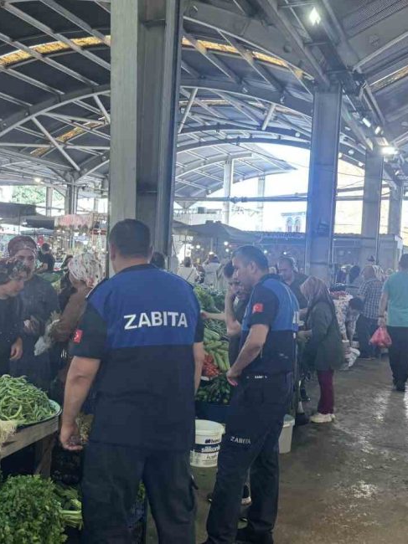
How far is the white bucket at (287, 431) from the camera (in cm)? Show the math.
Edge pixels: (289, 414), (283, 454)
Real span: about 37.5 cm
Span in the image = sqrt((289 - 283)^2 + (454 - 414)^2) = 40 px
Focal length: about 570 px
Depth = focal length * real span / span in the image = 570 * 37.5 / 40 = 534.4 cm
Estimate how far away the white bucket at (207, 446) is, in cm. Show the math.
Edge pixels: (210, 420), (203, 468)
Real span: about 38.0 cm
Span in the image = sqrt((210 - 203)^2 + (468 - 420)^2) = 49 px
Depth = focal length * real span / span in the image = 570 * 38.0 / 49 = 442.0 cm
